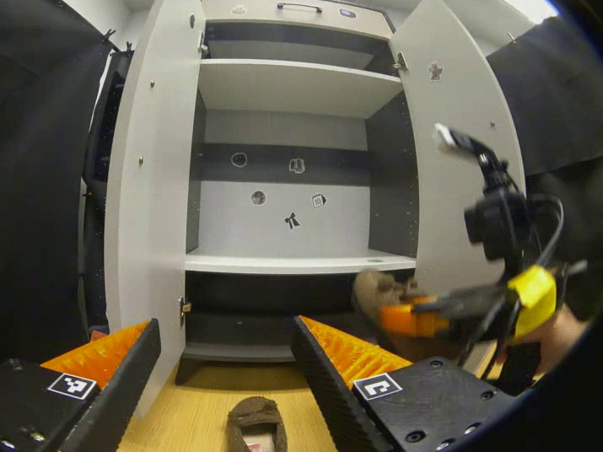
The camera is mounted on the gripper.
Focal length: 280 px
Relative to the camera, the surface at 138,358 sits at a depth of 10 centimetres.
Relative to the camera, the surface at 7,166 sits at a depth of 41 centimetres.
Relative to the camera, the surface at 413,44 sits at a depth of 45 centimetres.
Relative to the camera, the surface at 296,54 sits at a depth of 63 centimetres.
Relative to the camera, the surface at 116,354 sits at a depth of 9 centimetres.
Relative to the camera, the surface at 211,106 sits at a depth of 65 centimetres.
A string stretched from the surface at 137,266 to the surface at 138,358 would measure 17 centimetres.
The vector from the surface at 116,354 to the surface at 296,54 has a length of 83 centimetres.
